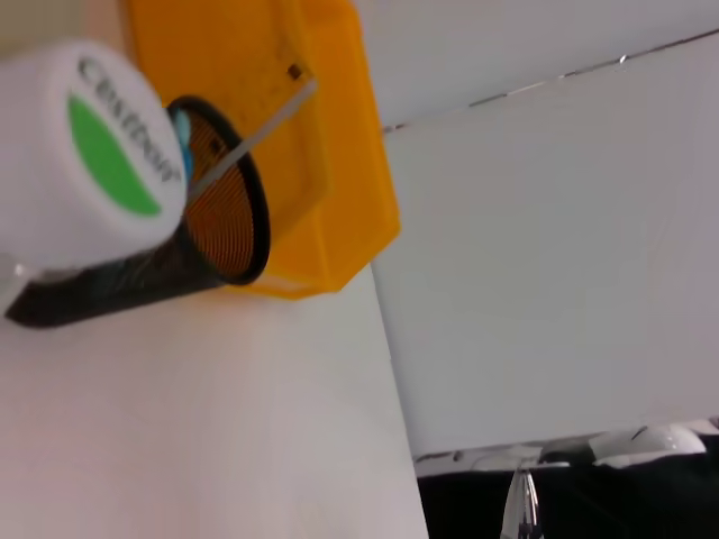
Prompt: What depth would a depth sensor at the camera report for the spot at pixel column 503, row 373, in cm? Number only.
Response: 79.3

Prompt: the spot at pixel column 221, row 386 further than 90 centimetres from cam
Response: Nope.

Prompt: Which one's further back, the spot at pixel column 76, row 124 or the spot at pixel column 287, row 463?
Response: spot at pixel column 287, row 463

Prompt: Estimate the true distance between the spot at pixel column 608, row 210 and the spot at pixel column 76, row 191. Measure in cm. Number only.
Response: 74.6

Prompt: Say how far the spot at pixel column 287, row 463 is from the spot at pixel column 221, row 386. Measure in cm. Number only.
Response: 9.7

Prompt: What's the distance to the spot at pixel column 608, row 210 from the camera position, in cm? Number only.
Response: 76.2

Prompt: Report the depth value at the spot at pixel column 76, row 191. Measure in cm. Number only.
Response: 9.1

